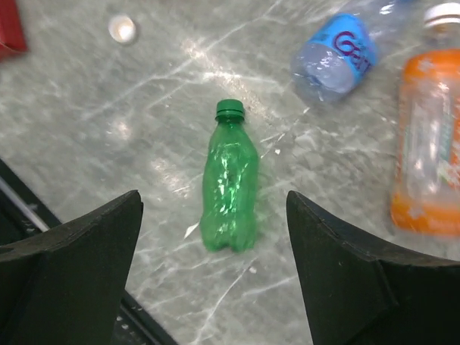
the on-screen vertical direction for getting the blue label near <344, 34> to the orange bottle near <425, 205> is down
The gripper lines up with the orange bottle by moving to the right.
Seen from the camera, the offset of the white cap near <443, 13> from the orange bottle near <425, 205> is 22 mm right, 178 mm up and 7 mm forward.
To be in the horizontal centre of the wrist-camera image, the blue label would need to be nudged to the left.
